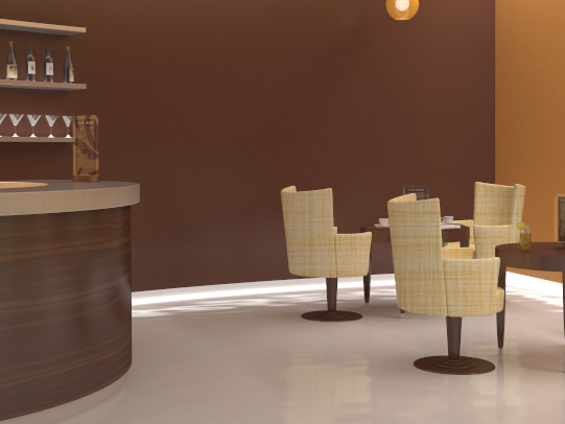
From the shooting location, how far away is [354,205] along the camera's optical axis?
8.94 meters

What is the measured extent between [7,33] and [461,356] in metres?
4.13

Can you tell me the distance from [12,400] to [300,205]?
3.23m

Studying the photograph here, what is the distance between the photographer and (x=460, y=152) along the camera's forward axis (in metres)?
9.31

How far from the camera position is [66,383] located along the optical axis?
4.40 metres

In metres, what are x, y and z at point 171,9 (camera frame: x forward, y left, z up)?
(7.99, 0.96, 1.76)

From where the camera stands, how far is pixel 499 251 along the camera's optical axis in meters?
5.71

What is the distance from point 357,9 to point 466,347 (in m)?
3.95

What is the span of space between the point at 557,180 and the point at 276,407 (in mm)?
4712

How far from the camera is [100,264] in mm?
4634

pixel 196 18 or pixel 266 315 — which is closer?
pixel 266 315

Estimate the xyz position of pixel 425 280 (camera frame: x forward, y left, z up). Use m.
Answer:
(5.29, -0.81, -0.39)

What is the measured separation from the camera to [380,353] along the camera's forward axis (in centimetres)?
594

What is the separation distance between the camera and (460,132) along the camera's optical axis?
9.30 metres

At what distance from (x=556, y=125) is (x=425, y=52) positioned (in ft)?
4.92

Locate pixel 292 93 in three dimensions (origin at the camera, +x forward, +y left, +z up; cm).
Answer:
(862, -10, 111)

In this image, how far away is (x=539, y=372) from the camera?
17.8 feet

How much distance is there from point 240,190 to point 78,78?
182cm

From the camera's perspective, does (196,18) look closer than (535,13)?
Yes

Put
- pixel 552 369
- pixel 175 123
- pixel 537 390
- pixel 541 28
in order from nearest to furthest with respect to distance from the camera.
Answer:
pixel 537 390 < pixel 552 369 < pixel 175 123 < pixel 541 28

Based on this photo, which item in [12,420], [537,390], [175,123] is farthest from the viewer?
[175,123]

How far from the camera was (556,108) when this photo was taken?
8.42 m

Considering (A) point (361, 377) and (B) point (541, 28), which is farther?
(B) point (541, 28)
